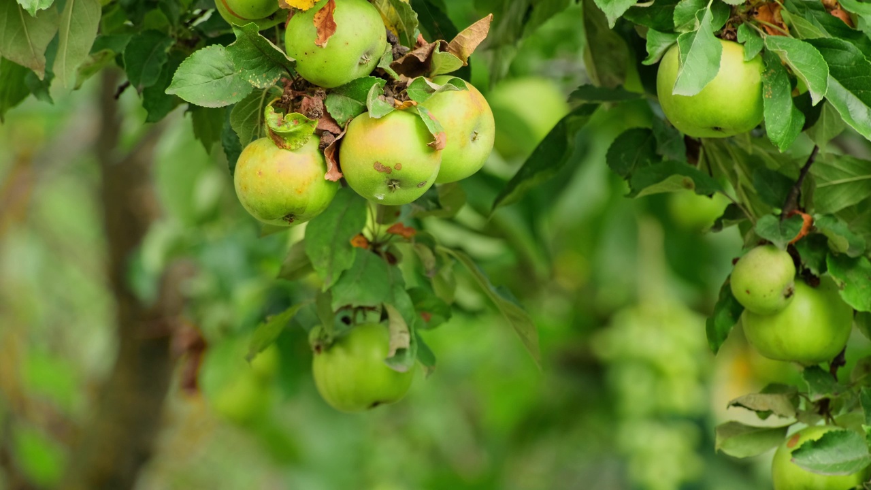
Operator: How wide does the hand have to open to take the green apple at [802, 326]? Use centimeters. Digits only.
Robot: 6.3
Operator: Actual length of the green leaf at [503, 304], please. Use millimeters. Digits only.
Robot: 95
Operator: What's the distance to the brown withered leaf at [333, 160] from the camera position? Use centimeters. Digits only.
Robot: 69.7
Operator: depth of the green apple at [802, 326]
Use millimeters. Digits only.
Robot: 791
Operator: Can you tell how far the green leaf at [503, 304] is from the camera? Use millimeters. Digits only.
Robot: 868
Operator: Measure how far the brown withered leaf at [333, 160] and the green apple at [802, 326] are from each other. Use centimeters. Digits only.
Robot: 29.1
